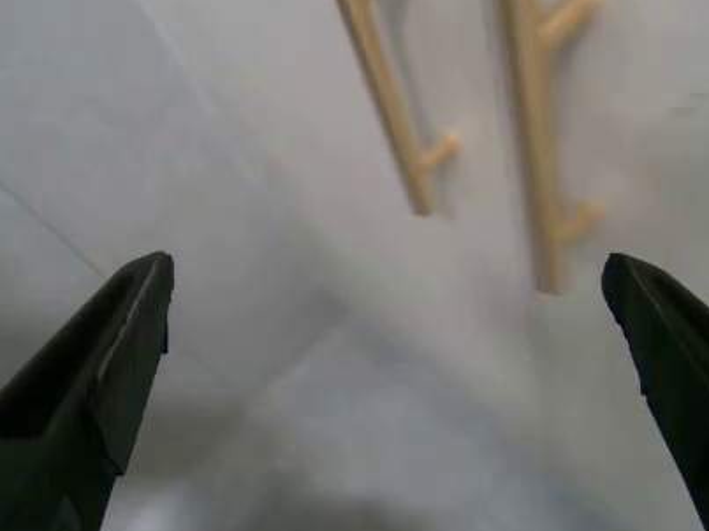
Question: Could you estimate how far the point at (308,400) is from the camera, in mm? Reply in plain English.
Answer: 894 mm, roughly.

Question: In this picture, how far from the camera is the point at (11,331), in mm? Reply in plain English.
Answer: Depth: 590 mm.

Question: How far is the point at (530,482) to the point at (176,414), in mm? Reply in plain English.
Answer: About 477 mm, straight-line.

